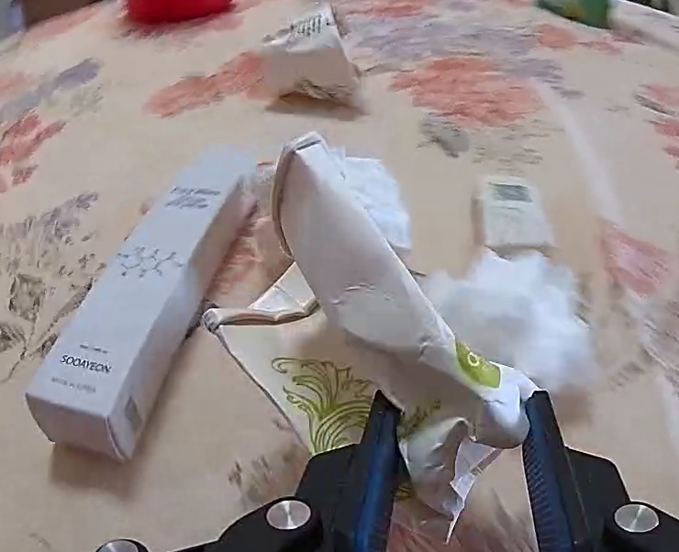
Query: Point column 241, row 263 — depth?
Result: 254 millimetres
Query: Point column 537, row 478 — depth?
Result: 88 millimetres
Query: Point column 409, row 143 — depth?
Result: 341 millimetres
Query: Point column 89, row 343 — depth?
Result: 181 millimetres
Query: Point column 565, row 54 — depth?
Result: 500 millimetres
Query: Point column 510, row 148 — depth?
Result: 339 millimetres
